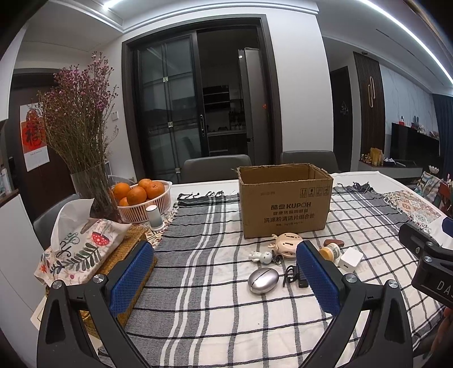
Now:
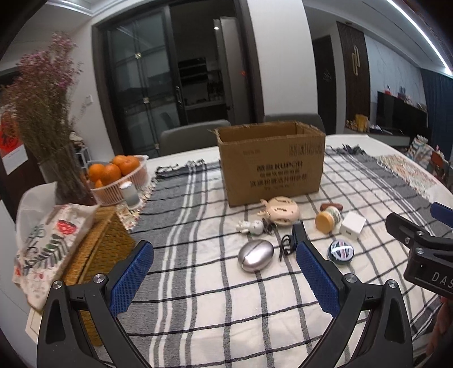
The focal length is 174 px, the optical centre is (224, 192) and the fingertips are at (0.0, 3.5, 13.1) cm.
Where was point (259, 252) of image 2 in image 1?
[266, 278]
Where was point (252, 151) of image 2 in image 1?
[268, 192]
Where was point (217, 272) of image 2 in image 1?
[228, 292]
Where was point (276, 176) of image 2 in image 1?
[287, 215]
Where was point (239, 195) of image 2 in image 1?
[253, 229]
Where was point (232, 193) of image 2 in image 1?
[247, 227]
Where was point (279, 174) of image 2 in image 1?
[290, 212]
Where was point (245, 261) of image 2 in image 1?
[254, 285]
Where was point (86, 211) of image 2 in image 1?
[119, 228]
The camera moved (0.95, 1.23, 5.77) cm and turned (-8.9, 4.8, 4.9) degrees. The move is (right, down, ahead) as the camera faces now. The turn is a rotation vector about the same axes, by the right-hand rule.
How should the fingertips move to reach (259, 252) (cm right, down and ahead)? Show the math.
Same point in image 1: (266, 278)
Lens distortion: too large to triangulate
Depth by eye ~ 25.3 cm
Right of the camera ~ 5.3 cm
Down from the camera ~ 9.2 cm
From the fingertips = (right, down, depth) - fingertips = (5.3, 9.2, 25.3) - (0.0, 3.5, 13.1) = (5.3, 5.7, 12.2) cm
Would the fingertips close on that exact spot? no
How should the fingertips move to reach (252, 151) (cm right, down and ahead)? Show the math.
Same point in image 1: (268, 192)
Lens distortion: too large to triangulate
Depth by eye ~ 32.2 cm
Right of the camera ~ 5.2 cm
Down from the camera ~ -7.9 cm
From the fingertips = (right, down, depth) - fingertips = (5.2, -7.9, 32.2) - (0.0, 3.5, 13.1) = (5.2, -11.4, 19.1) cm
Would the fingertips close on that exact spot? no
